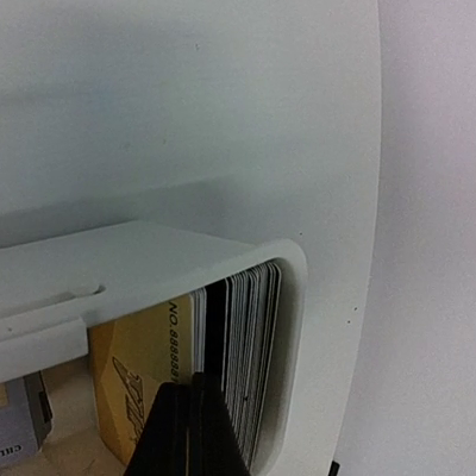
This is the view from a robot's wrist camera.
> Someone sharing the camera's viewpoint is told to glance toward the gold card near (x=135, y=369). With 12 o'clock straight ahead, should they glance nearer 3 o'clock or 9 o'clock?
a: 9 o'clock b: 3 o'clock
a
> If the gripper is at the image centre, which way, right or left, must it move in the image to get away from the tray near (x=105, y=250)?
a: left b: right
b
